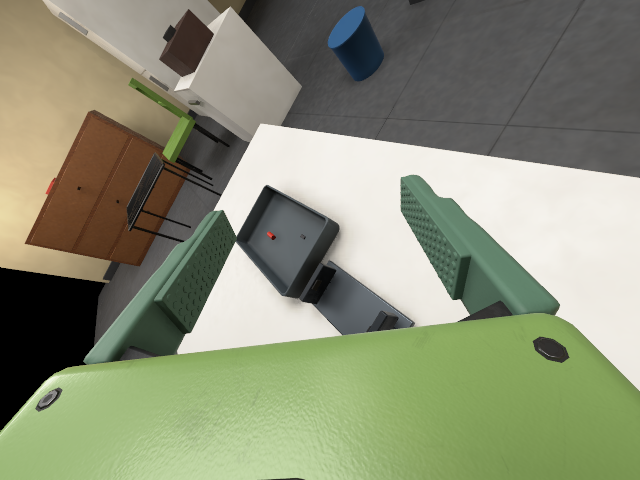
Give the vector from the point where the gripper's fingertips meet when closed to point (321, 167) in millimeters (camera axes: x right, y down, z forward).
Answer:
(8, -121, 315)

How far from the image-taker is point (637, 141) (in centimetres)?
70.9

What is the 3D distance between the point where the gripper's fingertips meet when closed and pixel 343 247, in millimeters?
226

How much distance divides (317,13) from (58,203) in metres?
3.663

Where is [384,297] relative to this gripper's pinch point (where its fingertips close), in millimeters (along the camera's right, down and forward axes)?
(85, 90, 154)

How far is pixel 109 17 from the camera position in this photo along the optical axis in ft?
8.891

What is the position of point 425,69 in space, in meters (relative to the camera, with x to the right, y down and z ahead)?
(0.576, -0.930, 1.308)

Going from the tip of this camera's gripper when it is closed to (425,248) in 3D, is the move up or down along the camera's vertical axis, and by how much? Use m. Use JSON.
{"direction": "down", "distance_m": 0.022}

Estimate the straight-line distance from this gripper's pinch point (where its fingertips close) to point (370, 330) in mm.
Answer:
170

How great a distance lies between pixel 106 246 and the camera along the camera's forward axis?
3.337 m

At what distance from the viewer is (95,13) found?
264.2 centimetres

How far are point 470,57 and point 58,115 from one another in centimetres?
522.1

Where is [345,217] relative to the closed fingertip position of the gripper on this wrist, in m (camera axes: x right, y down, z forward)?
(0.045, -0.018, 0.236)

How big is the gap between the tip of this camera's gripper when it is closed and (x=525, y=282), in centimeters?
10.5

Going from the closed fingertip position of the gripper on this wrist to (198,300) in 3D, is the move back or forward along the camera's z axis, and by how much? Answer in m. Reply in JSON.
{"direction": "back", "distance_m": 0.037}

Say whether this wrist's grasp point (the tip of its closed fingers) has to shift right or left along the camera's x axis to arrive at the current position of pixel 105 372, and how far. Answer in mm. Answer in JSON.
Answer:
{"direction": "left", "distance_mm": 41}

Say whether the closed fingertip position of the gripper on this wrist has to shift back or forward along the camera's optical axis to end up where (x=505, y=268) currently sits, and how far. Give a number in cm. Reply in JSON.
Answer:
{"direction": "back", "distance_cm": 7.7}

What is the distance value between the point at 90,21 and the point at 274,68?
247.8cm

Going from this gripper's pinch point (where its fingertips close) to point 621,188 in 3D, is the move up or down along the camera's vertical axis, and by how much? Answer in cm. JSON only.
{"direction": "up", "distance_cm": 2.5}

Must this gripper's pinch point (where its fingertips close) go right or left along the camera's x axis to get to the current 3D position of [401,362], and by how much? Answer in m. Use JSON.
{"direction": "right", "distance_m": 0.019}
